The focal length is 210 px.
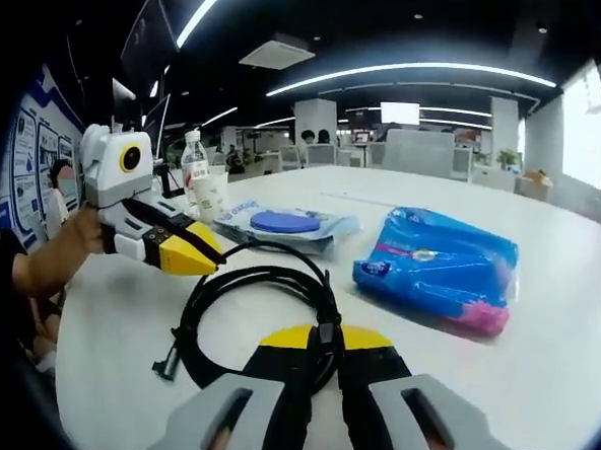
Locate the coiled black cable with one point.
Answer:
(273, 298)

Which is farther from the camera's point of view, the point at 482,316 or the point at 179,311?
the point at 179,311

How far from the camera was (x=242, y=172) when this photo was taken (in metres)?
4.885

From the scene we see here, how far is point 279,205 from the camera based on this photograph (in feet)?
1.482

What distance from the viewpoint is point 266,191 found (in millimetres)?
599

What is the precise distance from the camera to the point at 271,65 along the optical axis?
9.571ft

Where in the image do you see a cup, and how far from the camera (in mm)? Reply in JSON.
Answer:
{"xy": [211, 198], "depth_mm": 347}

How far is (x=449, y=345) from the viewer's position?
0.104m

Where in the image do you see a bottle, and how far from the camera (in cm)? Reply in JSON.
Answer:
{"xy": [192, 159], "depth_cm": 38.0}

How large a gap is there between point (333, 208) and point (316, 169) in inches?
25.86

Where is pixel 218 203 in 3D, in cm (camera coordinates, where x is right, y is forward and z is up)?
(-14.3, 35.7, 3.8)

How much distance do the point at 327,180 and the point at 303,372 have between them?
678 mm

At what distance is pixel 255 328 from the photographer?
142mm

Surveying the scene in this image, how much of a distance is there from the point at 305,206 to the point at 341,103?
508.6cm

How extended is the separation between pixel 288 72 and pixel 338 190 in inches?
168.46

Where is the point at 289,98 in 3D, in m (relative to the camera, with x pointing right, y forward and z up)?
(-0.322, 4.639, 3.099)

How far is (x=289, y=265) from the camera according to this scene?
0.225 meters

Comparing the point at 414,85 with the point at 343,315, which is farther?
the point at 414,85

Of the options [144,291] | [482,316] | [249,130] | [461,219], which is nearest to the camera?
[482,316]

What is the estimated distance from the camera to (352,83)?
4.145 m
